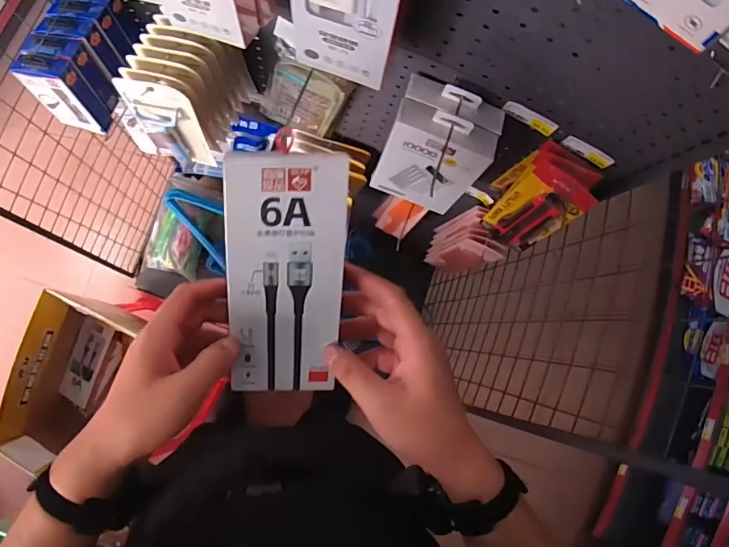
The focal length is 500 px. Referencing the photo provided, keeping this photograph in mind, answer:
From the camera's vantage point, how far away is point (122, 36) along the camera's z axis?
0.53m

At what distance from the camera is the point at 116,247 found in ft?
3.55

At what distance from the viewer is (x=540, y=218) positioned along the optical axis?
59.2 cm

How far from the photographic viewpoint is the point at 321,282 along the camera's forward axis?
1.133ft

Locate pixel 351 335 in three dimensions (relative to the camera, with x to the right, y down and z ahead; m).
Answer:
(-0.010, 0.048, 0.386)

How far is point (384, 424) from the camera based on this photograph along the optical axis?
330 mm

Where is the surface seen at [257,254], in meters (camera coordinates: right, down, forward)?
(-0.072, -0.013, 0.329)

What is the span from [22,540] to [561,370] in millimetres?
568

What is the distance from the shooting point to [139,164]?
1036 millimetres

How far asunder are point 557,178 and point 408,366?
31.4 centimetres

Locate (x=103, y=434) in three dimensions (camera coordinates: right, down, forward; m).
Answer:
(-0.170, 0.104, 0.281)

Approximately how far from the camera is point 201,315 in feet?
1.22

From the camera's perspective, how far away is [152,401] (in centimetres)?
29.3

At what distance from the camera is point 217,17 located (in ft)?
1.25
